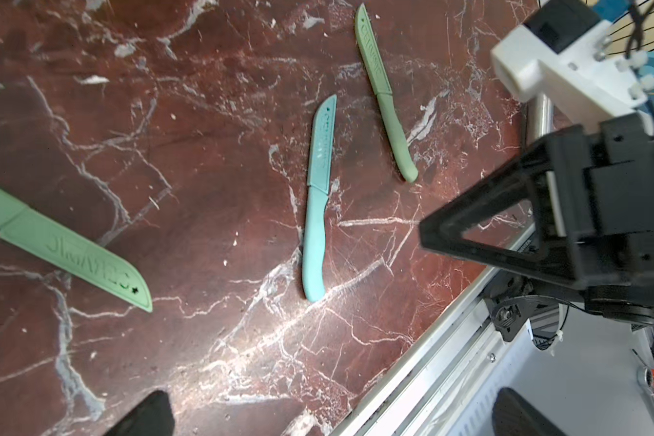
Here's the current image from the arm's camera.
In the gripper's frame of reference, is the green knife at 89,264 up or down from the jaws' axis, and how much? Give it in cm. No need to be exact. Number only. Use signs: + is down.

2

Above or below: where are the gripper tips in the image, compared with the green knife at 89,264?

below

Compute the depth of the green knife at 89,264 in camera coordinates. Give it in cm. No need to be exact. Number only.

19

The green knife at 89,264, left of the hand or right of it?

left

